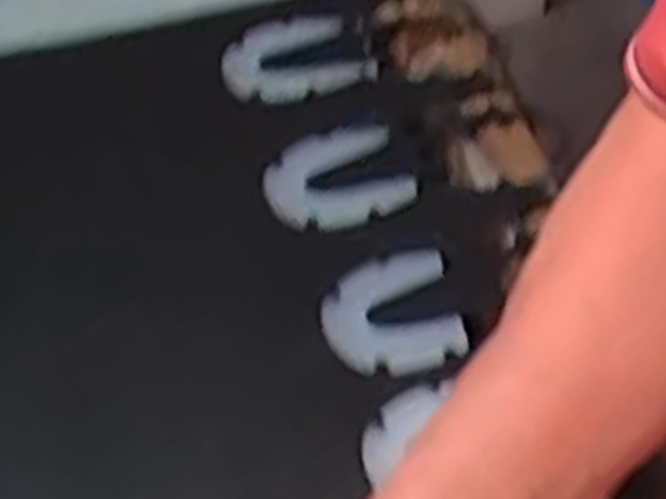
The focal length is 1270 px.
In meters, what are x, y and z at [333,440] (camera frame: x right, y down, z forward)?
(0.000, 0.071, 0.473)

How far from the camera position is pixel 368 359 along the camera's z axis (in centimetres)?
49.8

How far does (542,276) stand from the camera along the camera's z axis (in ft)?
1.39

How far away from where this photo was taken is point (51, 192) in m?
0.61

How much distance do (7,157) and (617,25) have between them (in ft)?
5.44

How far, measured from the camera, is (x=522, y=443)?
15.07 inches

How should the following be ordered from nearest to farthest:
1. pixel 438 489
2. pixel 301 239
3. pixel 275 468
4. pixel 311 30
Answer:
pixel 438 489, pixel 275 468, pixel 301 239, pixel 311 30

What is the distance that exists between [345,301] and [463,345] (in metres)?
0.05

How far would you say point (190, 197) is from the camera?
1.868 feet

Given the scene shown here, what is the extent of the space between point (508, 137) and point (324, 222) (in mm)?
100

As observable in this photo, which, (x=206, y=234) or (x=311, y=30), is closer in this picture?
(x=206, y=234)

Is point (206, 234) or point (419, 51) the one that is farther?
point (419, 51)

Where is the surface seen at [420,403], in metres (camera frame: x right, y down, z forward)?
(0.033, 0.058, 0.477)

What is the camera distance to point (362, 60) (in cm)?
62.1

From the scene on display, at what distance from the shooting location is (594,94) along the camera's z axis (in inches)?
82.65

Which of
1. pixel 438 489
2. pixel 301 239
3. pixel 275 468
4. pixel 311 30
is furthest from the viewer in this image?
pixel 311 30

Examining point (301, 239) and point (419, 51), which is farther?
point (419, 51)

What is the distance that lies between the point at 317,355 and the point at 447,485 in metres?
0.14

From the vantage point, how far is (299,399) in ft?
1.61

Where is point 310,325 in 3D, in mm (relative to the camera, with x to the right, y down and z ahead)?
(-9, 31, 512)

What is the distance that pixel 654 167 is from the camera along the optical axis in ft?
1.43

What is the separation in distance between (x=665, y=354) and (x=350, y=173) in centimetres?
20.4

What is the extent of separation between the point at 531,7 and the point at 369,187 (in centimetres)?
149.9
